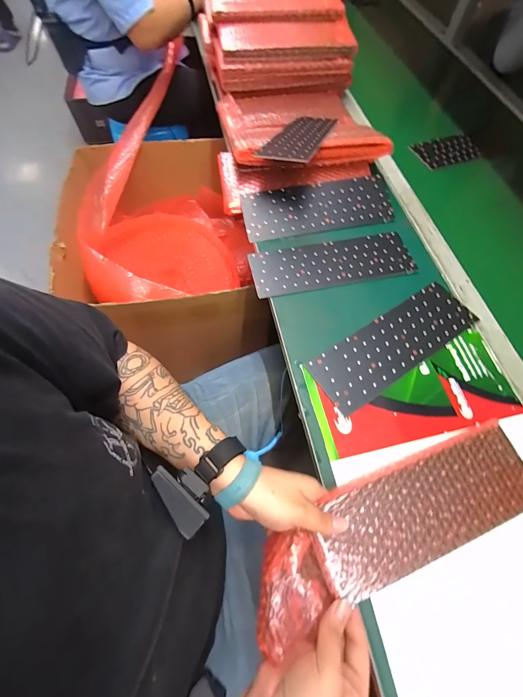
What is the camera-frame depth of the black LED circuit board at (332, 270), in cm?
52.2
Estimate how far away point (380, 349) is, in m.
0.451
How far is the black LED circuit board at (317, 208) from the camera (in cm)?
56.2
